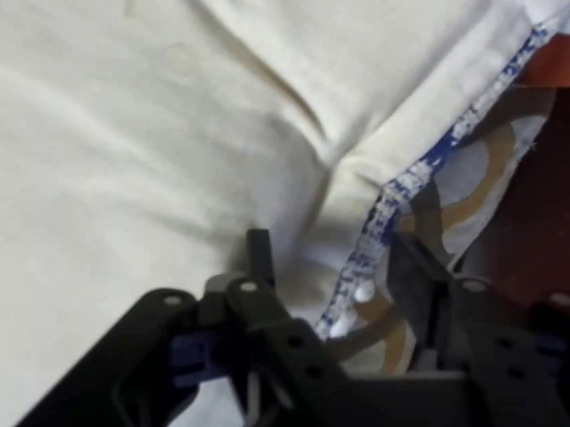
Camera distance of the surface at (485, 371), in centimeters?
Somewhere near 9.2cm.
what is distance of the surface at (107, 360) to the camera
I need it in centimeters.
About 9.5cm from the camera.
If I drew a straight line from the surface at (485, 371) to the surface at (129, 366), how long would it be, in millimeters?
Straight line: 65mm.
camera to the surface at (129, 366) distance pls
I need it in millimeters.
I'd say 93mm.
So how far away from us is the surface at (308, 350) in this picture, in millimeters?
96mm.
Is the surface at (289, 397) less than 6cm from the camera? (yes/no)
no
